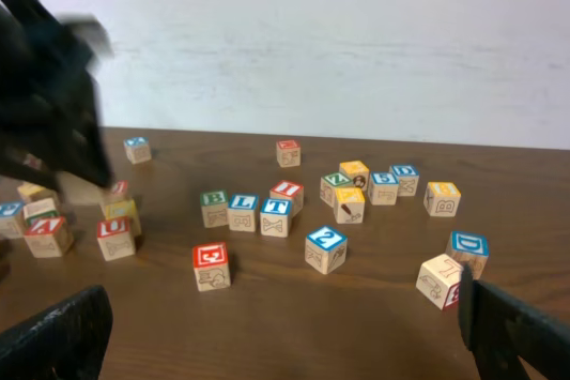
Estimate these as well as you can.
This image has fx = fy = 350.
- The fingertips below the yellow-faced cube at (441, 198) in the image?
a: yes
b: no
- a: yes
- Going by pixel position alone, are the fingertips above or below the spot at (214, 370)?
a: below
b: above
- b: above
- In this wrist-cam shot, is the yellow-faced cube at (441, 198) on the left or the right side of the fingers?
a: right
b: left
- a: right
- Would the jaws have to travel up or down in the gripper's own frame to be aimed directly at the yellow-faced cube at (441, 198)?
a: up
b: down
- b: down
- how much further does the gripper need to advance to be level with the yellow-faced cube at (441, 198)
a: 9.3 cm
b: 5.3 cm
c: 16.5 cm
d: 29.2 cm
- d: 29.2 cm
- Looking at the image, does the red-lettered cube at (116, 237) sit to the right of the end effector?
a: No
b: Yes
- a: No
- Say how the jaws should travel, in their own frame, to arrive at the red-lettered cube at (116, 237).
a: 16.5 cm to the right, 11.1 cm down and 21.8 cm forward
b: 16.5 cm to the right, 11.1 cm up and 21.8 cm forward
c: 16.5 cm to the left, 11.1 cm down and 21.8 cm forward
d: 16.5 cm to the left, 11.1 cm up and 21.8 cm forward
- c: 16.5 cm to the left, 11.1 cm down and 21.8 cm forward
